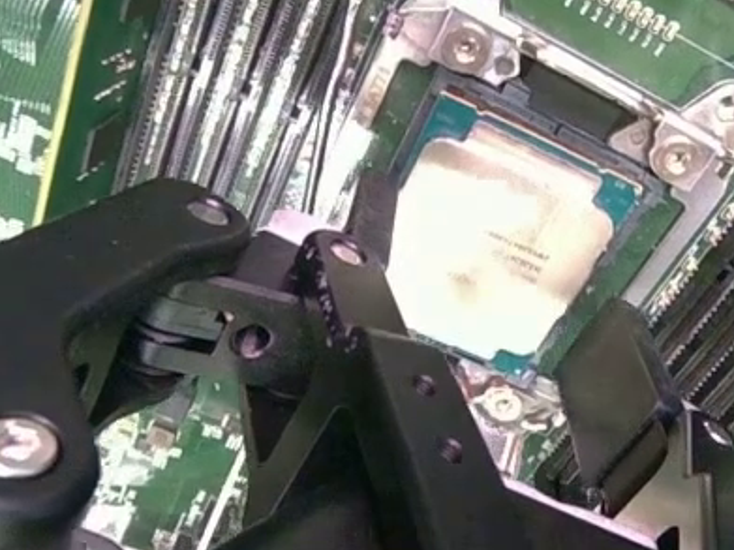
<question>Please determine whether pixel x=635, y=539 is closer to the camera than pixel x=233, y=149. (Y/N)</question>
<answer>Y</answer>
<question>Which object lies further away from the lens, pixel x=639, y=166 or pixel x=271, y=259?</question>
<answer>Of pixel x=639, y=166 and pixel x=271, y=259, the camera is farther from pixel x=639, y=166.</answer>
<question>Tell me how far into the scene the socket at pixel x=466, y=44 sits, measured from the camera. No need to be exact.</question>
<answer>The range from the camera to the socket at pixel x=466, y=44 is 0.14 meters.</answer>
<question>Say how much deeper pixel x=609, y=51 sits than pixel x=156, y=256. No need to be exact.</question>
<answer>The distance from the camera to pixel x=609, y=51 exceeds that to pixel x=156, y=256 by 0.05 meters.</answer>
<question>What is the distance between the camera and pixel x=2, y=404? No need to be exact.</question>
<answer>The distance from the camera to pixel x=2, y=404 is 0.07 meters.</answer>
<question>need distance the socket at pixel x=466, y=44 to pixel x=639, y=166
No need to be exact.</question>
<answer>A string stretched from the socket at pixel x=466, y=44 to pixel x=639, y=166 would measure 0.04 meters.</answer>
